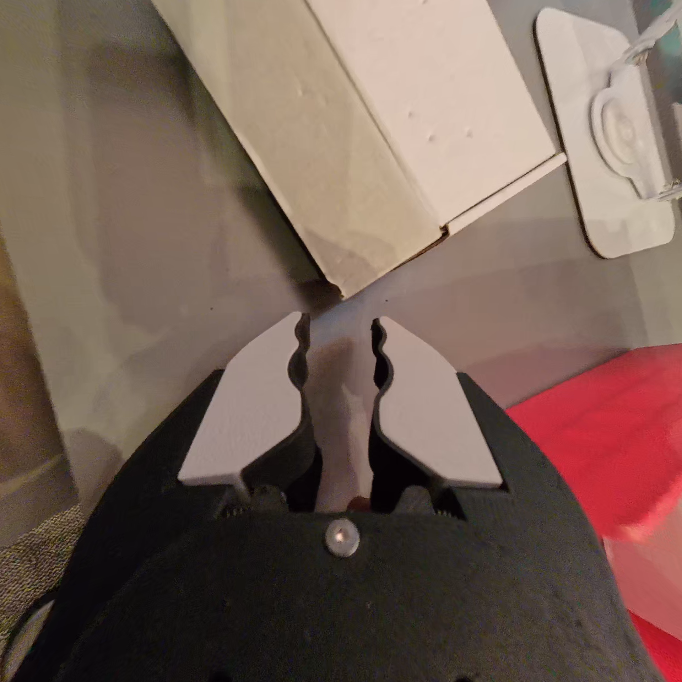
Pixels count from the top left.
The distance between the lens and the box seen at (369, 147) is 11.4 cm.
Looking at pixel (234, 192) and pixel (436, 471), what sits nearer the lens is pixel (436, 471).
Measured in 3D, the distance from the box seen at (369, 147) to pixel (42, 327) is 14.4 cm.
